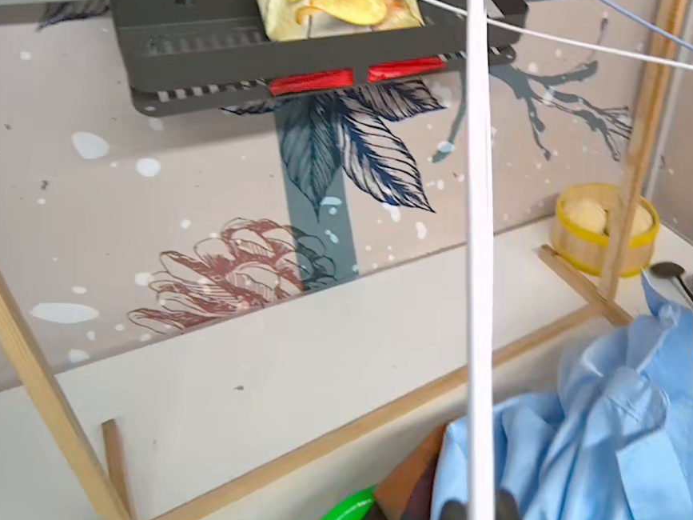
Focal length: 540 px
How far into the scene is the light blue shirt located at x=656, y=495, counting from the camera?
about 32 cm
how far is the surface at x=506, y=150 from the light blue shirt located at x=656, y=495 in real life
about 64 cm
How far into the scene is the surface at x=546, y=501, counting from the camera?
about 36 cm
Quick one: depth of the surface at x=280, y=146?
about 74 cm
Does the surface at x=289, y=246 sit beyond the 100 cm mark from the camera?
no
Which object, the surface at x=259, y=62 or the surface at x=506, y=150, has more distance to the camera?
the surface at x=506, y=150
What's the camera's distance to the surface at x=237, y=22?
about 57 cm
